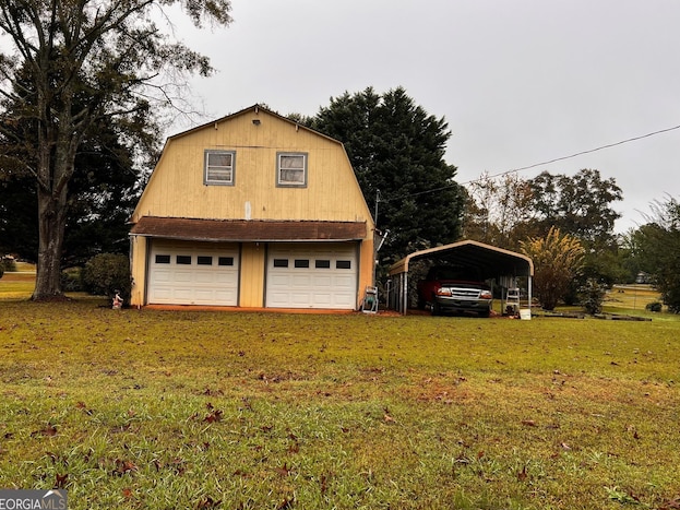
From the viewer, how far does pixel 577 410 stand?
494 cm

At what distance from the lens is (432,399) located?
203 inches

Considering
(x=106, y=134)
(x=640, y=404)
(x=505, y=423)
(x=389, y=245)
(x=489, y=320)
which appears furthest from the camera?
(x=389, y=245)

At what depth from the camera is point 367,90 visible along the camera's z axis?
93.6 feet

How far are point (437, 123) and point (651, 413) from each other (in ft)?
84.3

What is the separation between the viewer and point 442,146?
28.9 meters

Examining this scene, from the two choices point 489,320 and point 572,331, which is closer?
point 572,331

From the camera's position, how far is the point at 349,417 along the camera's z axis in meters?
4.40

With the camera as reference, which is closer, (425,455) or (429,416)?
(425,455)

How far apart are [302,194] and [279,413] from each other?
13667mm

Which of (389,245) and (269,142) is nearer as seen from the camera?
(269,142)

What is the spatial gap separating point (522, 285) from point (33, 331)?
23.8 meters

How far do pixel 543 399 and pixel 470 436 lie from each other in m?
1.69

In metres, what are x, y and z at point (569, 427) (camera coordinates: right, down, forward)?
(2.06, 1.55, 4.37)

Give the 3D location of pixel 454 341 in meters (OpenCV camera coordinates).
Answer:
(2.35, 1.76, 9.95)

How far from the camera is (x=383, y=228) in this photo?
1077 inches

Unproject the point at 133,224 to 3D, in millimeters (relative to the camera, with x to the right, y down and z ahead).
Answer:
(-7483, -1111, 17580)

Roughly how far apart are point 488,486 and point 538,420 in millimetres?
1659

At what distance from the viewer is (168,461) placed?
10.9 ft

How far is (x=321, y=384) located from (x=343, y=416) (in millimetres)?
1282

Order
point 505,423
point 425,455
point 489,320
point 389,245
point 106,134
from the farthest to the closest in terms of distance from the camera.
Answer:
1. point 389,245
2. point 106,134
3. point 489,320
4. point 505,423
5. point 425,455

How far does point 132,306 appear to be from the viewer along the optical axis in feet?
55.5

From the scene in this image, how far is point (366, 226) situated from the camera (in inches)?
683
